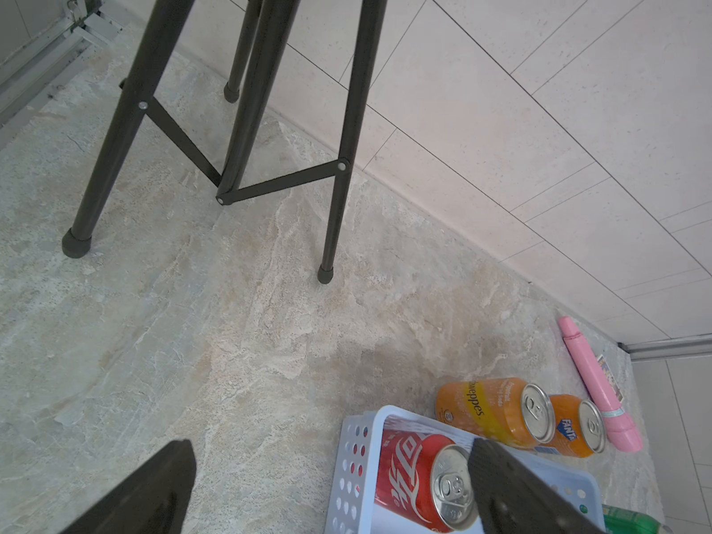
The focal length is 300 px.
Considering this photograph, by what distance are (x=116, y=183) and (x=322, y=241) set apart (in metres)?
0.22

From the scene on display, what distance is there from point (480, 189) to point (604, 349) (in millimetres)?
489

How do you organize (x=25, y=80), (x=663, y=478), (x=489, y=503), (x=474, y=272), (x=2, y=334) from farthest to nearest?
(x=663, y=478) → (x=474, y=272) → (x=25, y=80) → (x=2, y=334) → (x=489, y=503)

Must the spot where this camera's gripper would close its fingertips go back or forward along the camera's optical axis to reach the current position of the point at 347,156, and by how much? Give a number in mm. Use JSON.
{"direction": "forward", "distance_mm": 133}

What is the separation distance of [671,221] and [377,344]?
472 millimetres

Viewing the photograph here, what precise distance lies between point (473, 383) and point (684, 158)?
0.37 meters

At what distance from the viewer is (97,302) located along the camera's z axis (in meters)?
0.23

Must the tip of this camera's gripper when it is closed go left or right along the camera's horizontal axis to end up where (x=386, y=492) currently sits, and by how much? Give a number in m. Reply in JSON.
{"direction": "right", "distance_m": 0.032}

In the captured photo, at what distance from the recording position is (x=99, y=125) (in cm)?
28.3

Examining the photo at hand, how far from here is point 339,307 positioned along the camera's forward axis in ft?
1.18

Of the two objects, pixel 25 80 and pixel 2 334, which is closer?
pixel 2 334

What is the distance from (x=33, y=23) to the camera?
309mm

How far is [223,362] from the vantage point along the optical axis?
270mm

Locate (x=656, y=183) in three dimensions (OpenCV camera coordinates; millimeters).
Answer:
(397, -103, 434)

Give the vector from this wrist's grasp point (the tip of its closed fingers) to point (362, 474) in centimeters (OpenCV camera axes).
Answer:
(1.2, 10.4, 14.5)

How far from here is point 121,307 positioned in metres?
0.24

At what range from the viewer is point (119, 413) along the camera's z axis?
8.57 inches

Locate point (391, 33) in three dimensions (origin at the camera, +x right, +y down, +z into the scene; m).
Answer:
(0.037, -0.241, 0.345)

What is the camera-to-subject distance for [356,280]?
1.265 ft

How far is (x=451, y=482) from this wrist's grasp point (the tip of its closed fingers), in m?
0.18

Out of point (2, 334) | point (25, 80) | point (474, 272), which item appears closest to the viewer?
point (2, 334)

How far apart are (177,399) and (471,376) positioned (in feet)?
1.24

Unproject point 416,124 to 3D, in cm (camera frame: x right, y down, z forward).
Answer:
(8.0, -18.1, 42.2)

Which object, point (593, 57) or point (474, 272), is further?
point (474, 272)

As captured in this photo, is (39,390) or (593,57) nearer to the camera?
(39,390)

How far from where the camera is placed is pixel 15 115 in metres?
0.26

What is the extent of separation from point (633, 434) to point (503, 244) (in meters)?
0.37
